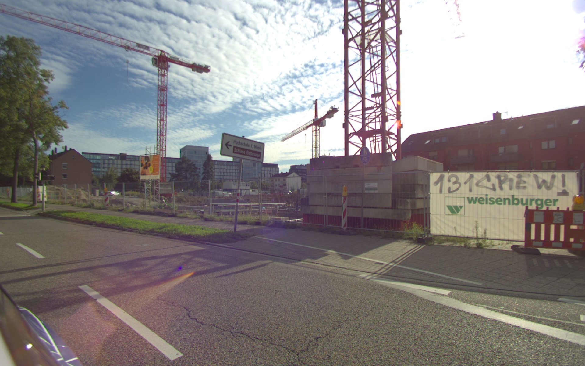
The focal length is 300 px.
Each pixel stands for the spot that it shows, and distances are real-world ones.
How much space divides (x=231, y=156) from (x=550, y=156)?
49.9m

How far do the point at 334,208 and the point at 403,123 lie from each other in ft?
18.2

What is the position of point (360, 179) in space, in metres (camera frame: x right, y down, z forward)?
(2.93, -0.09, 12.18)

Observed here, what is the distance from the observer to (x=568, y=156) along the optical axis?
4103 centimetres

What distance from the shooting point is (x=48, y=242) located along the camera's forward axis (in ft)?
29.9

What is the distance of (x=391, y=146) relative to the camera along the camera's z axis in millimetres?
14636

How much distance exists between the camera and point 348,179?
41.2 ft

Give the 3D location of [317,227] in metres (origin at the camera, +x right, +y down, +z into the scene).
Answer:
(1.13, 1.72, 11.67)

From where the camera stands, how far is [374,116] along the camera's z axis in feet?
45.1

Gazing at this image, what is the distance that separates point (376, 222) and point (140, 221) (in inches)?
465

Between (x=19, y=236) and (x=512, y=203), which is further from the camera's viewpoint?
(x=19, y=236)

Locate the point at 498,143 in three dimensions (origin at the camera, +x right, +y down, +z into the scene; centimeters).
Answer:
(3327, -594, 4817)

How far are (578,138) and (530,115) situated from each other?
10.1m

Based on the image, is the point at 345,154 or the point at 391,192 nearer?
the point at 391,192

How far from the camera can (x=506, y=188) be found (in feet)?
26.0

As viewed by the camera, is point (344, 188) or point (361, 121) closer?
point (344, 188)

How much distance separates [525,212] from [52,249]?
12226 mm

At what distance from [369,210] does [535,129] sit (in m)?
47.2

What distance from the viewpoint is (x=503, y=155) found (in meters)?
46.2

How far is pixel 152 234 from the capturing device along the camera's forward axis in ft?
36.0

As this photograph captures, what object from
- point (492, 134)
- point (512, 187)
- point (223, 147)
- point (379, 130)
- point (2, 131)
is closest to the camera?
point (512, 187)

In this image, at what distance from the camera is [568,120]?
42.6 m

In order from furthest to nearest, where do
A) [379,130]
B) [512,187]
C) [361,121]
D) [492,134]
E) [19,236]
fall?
[492,134], [361,121], [379,130], [19,236], [512,187]
